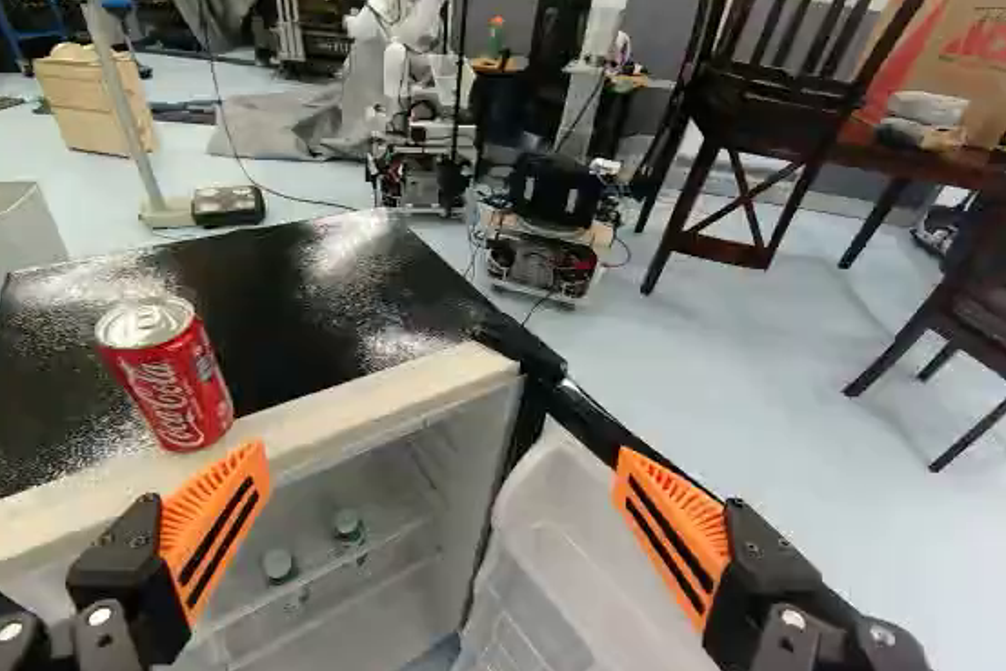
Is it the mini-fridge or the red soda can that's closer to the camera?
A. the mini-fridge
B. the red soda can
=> B. the red soda can
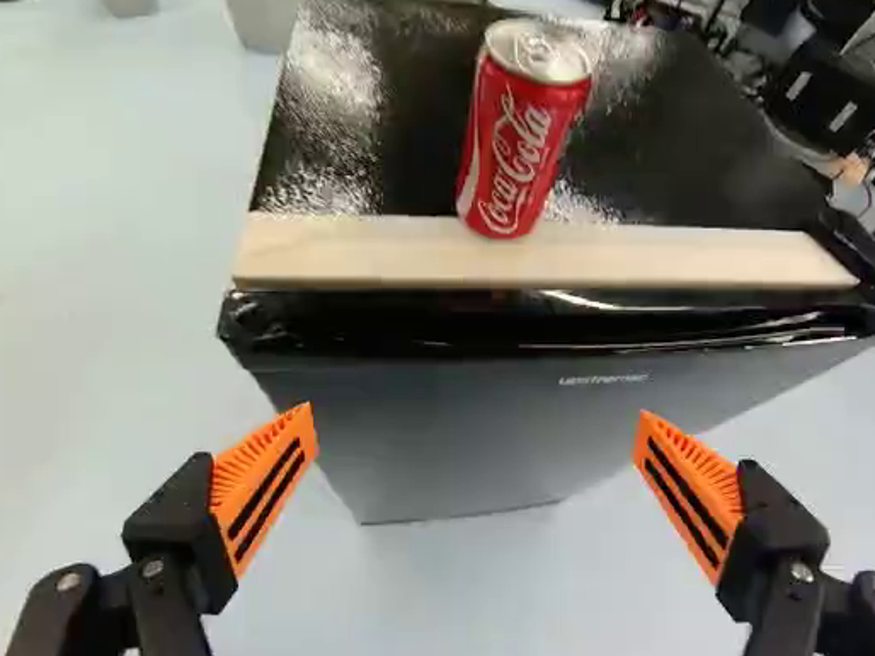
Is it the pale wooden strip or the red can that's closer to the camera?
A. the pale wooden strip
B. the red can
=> B. the red can
